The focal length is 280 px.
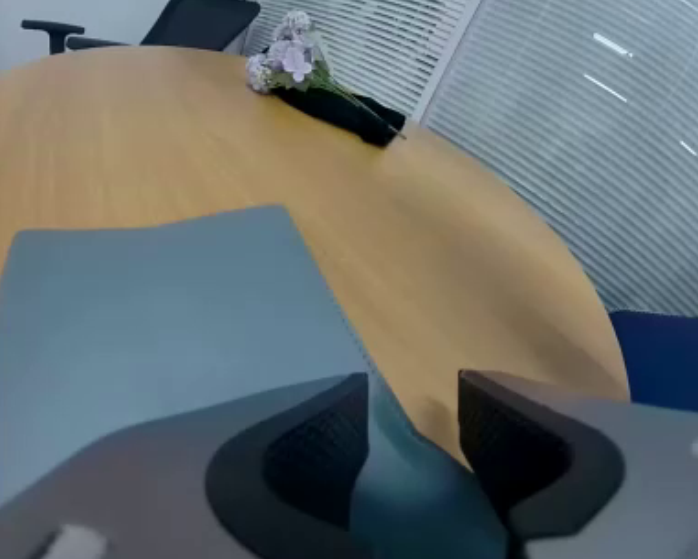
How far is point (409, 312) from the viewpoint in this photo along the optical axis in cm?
17.6

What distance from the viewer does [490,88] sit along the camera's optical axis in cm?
54.3

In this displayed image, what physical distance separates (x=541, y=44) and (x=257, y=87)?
661 millimetres

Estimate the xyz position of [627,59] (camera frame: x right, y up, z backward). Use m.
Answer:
(0.606, 0.487, -0.293)

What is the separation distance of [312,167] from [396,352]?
0.207 m

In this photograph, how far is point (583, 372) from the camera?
178 mm

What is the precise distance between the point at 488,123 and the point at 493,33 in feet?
0.821

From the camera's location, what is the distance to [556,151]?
0.499m

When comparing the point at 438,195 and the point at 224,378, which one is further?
the point at 438,195

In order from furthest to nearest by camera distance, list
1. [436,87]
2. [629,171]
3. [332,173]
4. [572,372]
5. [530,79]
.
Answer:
[436,87], [530,79], [629,171], [332,173], [572,372]

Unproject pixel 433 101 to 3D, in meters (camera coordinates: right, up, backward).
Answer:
(0.224, 0.506, -0.655)

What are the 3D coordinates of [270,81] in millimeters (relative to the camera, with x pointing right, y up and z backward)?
(-138, 304, -372)

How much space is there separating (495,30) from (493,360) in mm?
799

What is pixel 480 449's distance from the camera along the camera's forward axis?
8.0 cm

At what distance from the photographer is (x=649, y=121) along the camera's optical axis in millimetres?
321

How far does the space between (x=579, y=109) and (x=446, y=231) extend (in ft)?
1.874

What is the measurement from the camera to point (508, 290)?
0.231 m

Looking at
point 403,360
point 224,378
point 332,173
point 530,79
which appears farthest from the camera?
point 530,79

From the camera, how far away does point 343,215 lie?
0.228 metres

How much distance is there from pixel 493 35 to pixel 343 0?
1.943ft

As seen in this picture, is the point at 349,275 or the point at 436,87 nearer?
the point at 349,275

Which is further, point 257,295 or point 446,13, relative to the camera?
point 446,13

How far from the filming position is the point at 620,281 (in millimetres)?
492
